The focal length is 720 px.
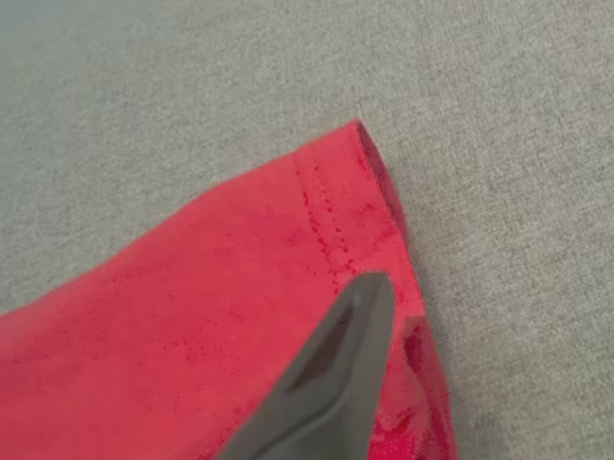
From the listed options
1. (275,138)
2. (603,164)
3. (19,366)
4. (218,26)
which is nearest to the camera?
(603,164)

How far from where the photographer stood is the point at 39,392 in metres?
0.170

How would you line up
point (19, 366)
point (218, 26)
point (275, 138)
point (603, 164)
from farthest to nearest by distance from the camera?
point (218, 26), point (275, 138), point (19, 366), point (603, 164)

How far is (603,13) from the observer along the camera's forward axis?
0.184 m

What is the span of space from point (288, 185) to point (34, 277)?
3.81 inches

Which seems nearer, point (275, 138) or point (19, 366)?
point (19, 366)

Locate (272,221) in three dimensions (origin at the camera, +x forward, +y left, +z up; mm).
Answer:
(162, 7, 2)

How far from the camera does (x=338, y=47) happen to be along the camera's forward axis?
230 mm

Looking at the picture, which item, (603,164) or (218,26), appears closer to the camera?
(603,164)

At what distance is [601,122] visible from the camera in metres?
0.163

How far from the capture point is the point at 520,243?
15.6cm

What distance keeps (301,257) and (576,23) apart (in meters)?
0.102

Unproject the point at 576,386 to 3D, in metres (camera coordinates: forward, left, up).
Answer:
(0.132, -0.051, -0.031)

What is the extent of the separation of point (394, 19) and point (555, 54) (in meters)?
0.060

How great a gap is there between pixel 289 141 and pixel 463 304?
8.1 centimetres

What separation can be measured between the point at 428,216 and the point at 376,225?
0.086 feet

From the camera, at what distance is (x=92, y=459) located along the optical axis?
0.507 feet

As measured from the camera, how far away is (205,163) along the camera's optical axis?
0.225m

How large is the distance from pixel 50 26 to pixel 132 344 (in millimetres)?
226

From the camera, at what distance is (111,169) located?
0.803ft

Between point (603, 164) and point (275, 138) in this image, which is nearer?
point (603, 164)

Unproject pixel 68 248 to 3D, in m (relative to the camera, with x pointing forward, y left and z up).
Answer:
(0.230, 0.064, -0.005)

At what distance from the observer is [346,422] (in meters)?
0.083
